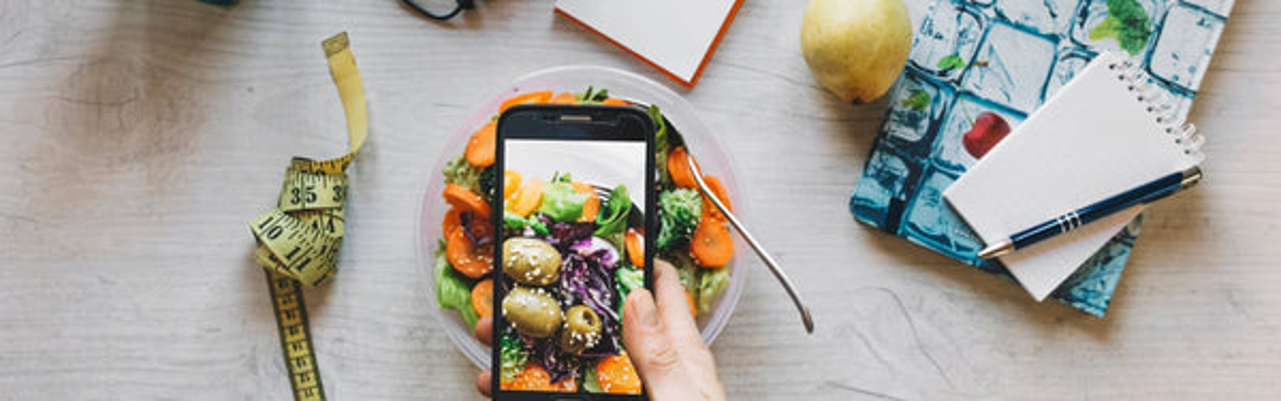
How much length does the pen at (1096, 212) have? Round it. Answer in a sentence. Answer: Physically, the pen at (1096, 212) is about 14 cm in length.
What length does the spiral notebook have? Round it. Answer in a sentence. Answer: Physically, the spiral notebook is about 14 cm in length.
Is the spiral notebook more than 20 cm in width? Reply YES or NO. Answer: NO
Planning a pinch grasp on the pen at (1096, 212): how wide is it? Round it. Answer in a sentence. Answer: A grasp on the pen at (1096, 212) requires a jaw opening of about 1 cm.
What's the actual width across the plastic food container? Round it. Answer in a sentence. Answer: The plastic food container has a width of 19 cm.
